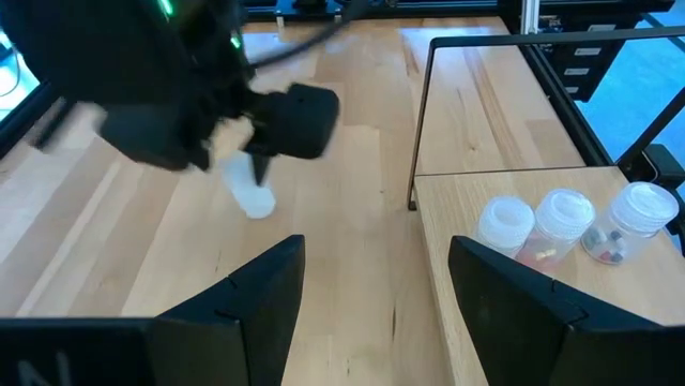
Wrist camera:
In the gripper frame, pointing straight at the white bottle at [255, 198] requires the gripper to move down.
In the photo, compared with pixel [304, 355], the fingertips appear higher.
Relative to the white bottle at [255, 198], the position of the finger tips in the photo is lower.
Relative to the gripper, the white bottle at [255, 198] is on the left.
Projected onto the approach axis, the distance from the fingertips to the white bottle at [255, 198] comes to 23 cm.
